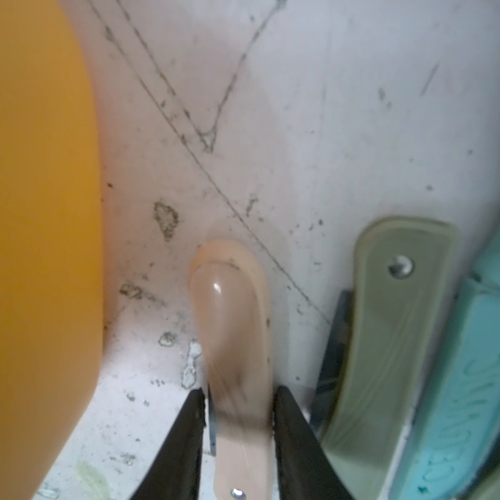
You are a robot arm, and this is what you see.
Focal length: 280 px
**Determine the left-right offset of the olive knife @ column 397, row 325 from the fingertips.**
Approximately 42 mm to the right.

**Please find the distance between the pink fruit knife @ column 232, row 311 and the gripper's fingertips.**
38 mm, roughly.

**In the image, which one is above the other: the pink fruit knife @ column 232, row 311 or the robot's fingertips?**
The pink fruit knife @ column 232, row 311 appears above the robot's fingertips in the image.

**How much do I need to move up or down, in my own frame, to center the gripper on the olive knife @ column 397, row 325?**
Roughly 38 mm up.

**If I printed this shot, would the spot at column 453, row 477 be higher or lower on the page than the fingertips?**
In the shot, the spot at column 453, row 477 appears lower than the fingertips.

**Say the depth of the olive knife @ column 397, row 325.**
About 73 mm from the camera.

